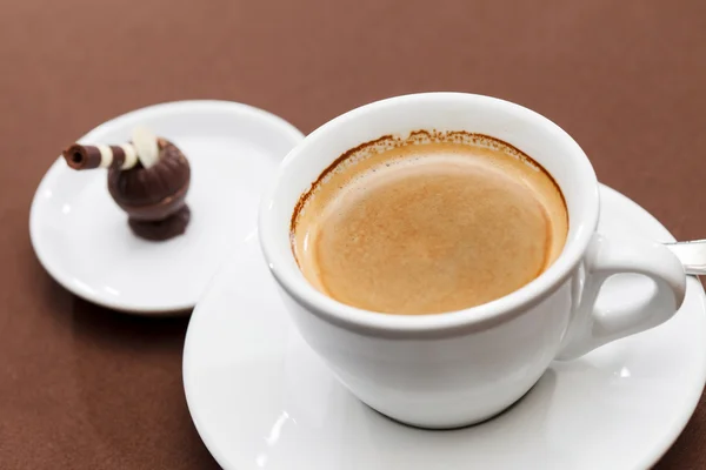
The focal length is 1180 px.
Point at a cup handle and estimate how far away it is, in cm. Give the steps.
Position in the image: (638, 309)
Endpoints: (557, 356), (668, 250)
Apparent size = sqrt((668 - 557)^2 + (356 - 250)^2) = 153 px
Actual size: about 3.6 cm
Distance = focal length * actual size / apparent size = 1180 * 3.6 / 153 = 27.8 cm
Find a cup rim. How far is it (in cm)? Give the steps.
Position in the image: (430, 320)
Endpoints: (265, 259), (597, 226)
Apparent size = sqrt((597 - 265)^2 + (259 - 226)^2) = 334 px
Actual size: about 7.4 cm
Distance = focal length * actual size / apparent size = 1180 * 7.4 / 334 = 26.1 cm
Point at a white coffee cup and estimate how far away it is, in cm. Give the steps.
Position in the image: (485, 333)
Endpoints: (262, 248), (679, 304)
Apparent size = sqrt((679 - 262)^2 + (304 - 248)^2) = 421 px
Actual size: about 9.9 cm
Distance = focal length * actual size / apparent size = 1180 * 9.9 / 421 = 27.7 cm
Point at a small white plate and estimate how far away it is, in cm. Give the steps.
Position in the image: (211, 200)
Endpoints: (55, 277), (286, 122)
Apparent size = sqrt((286 - 55)^2 + (277 - 122)^2) = 278 px
Actual size: about 10.2 cm
Distance = focal length * actual size / apparent size = 1180 * 10.2 / 278 = 43.3 cm
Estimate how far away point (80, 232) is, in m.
0.43
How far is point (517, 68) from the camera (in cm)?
44.9
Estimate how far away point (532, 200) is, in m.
0.31
